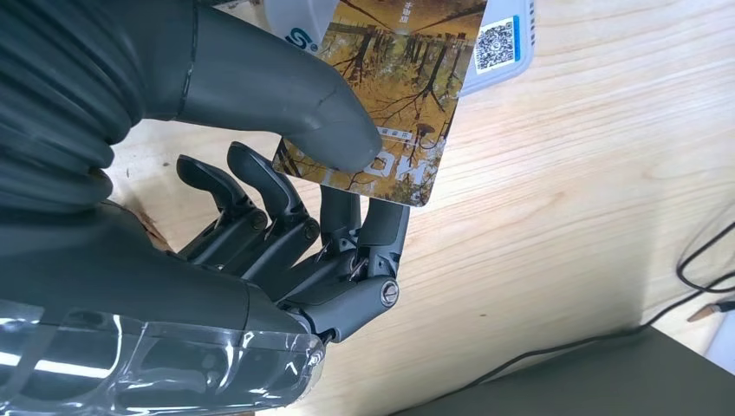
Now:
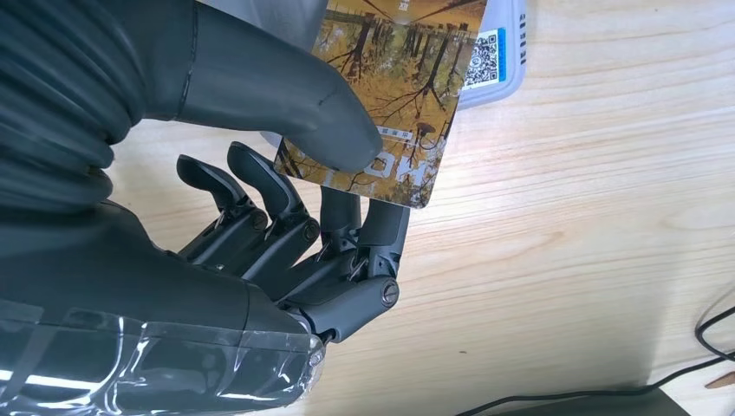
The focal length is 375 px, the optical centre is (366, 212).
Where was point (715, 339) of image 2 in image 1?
[693, 275]
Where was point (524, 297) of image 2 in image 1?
[535, 256]
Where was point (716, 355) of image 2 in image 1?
[695, 290]
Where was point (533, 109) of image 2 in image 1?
[534, 85]
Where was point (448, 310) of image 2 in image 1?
[470, 276]
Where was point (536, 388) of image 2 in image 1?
[549, 341]
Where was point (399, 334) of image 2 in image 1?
[427, 305]
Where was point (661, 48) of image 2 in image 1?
[634, 23]
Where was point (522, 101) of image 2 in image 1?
[525, 78]
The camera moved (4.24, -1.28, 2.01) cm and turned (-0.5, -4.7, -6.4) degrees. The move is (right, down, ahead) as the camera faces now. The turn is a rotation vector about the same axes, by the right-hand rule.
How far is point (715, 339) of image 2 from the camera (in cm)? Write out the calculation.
Match in image 1: (693, 275)
Lens distortion: small
Without the rotation = (693, 275) rotated by (0.5, 4.7, 6.4) degrees = (741, 317)
Parallax in x = 741 - 715 = 26 px
Pixels from centre = 741 - 366 = 375 px
Depth = (focal length * move right - pixels from centre * move ahead) / parallax = (375 * 4.24 - 375 * 2.01) / 26 = (1590 - 753.75) / 26 = 836.25 / 26 = 32.2 cm
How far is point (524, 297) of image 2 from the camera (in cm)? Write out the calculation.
Match in image 1: (535, 256)
Lens distortion: small
Without the rotation = (535, 256) rotated by (0.5, 4.7, 6.4) degrees = (567, 275)
Parallax in x = 567 - 524 = 43 px
Pixels from centre = 567 - 366 = 201 px
Depth = (focal length * move right - pixels from centre * move ahead) / parallax = (375 * 4.24 - 201 * 2.01) / 43 = (1590 - 404.01) / 43 = 1185.99 / 43 = 27.6 cm
